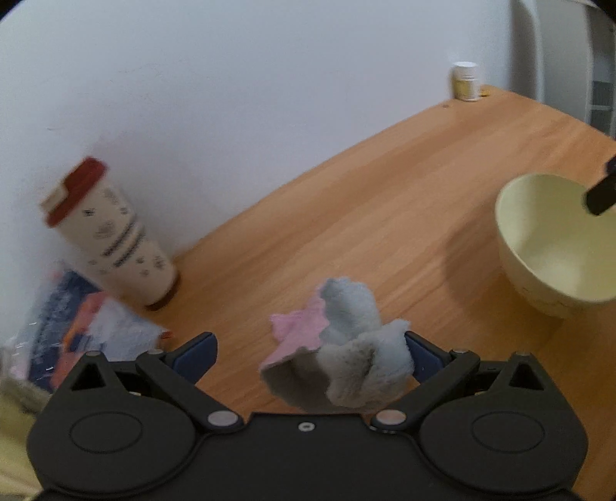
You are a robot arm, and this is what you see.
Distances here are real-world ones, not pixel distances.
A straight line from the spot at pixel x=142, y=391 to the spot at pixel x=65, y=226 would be 21.6 cm long.
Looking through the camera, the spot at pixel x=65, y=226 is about 19.6 cm away.
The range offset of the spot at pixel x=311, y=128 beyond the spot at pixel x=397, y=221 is 7.3 cm.
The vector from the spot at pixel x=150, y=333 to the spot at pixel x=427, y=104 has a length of 50.9 cm.
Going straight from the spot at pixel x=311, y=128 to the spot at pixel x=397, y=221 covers 17.4 cm.
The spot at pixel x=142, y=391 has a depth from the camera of 8.0 cm.
